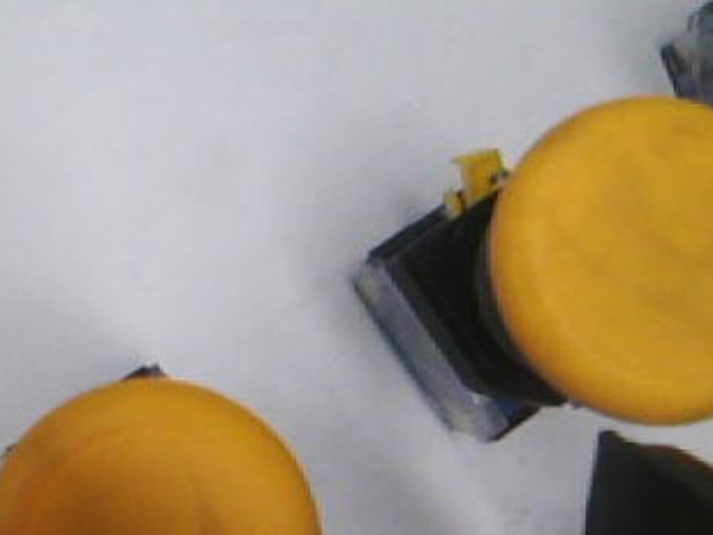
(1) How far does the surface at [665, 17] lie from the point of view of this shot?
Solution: That's 8.9 in.
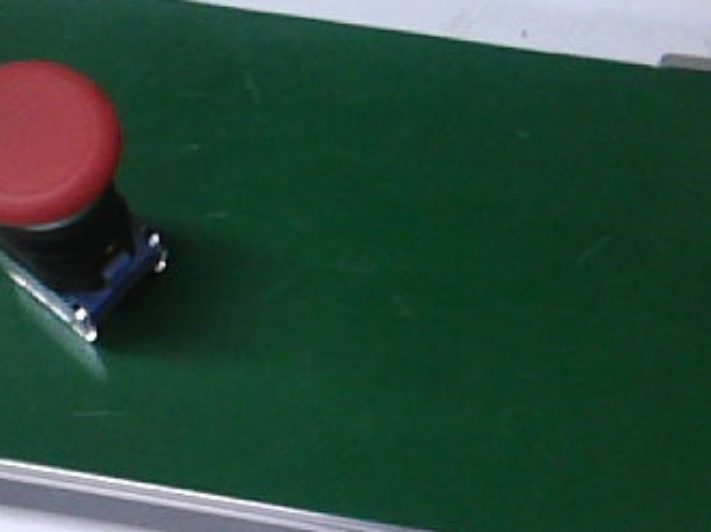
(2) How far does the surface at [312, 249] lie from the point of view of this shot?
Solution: That's 11.4 in.
